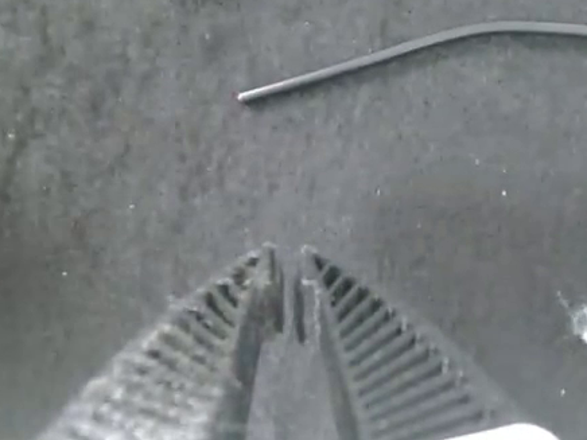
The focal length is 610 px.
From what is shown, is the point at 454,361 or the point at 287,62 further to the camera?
the point at 287,62

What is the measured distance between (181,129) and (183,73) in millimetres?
15

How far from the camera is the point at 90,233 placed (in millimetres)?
166

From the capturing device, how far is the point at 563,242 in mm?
147

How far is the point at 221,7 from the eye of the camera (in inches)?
6.37

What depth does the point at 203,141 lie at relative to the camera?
16.2 cm

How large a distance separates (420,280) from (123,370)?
0.266ft

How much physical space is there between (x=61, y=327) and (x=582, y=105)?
145mm

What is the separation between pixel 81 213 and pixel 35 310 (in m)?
0.028

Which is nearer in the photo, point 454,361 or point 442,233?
point 454,361

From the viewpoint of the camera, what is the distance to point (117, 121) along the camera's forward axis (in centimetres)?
16.6

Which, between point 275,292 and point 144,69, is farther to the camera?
point 144,69

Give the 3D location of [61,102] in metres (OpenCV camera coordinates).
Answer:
(-0.062, -0.032, 0.168)

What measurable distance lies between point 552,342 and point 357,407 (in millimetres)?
79

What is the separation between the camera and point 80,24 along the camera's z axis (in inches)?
6.61

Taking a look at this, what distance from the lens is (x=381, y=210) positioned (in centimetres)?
15.4

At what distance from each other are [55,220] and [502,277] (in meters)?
0.117

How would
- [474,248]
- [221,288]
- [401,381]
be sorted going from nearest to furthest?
[401,381] → [221,288] → [474,248]

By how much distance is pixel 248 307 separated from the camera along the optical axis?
4.34 inches

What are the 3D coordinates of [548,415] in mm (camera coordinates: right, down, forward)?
(61, 47, 146)

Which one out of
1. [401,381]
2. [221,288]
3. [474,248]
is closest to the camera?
[401,381]

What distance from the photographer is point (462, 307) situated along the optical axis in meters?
0.150

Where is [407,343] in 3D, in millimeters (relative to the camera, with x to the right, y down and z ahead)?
(18, 20, 98)
